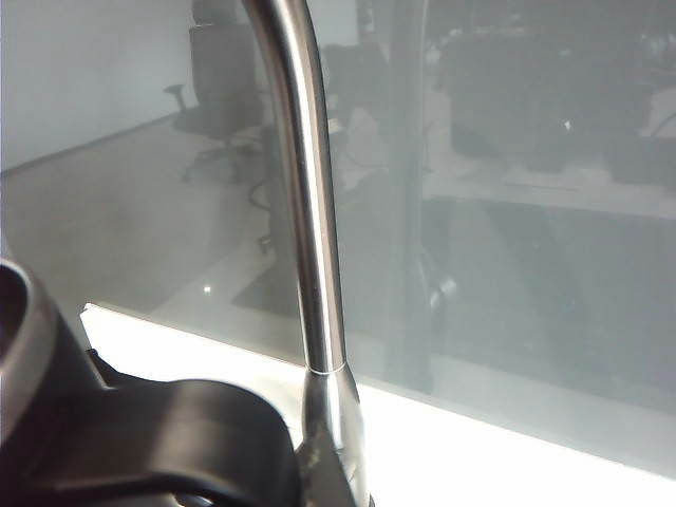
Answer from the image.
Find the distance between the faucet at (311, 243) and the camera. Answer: Looks like 24.5 cm.
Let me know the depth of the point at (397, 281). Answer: It's roughly 32.6 cm from the lens.
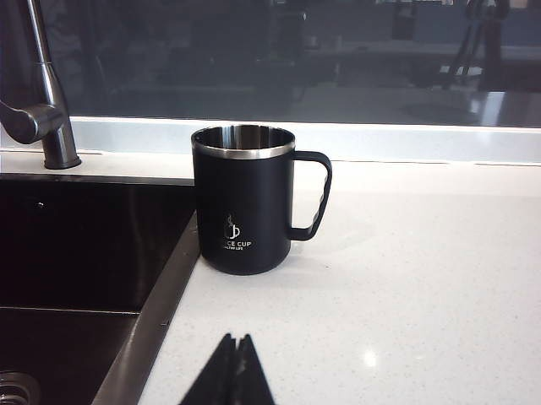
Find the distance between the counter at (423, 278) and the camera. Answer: Looks like 32.1 cm.
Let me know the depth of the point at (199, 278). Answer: It's roughly 31.5 cm from the lens.
